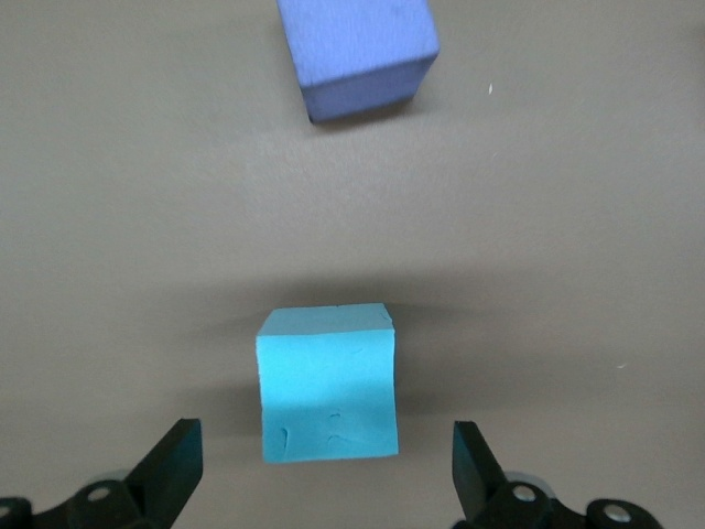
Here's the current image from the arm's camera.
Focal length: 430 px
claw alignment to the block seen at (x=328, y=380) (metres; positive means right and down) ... -0.002, -0.012
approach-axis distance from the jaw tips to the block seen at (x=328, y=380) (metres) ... 0.023
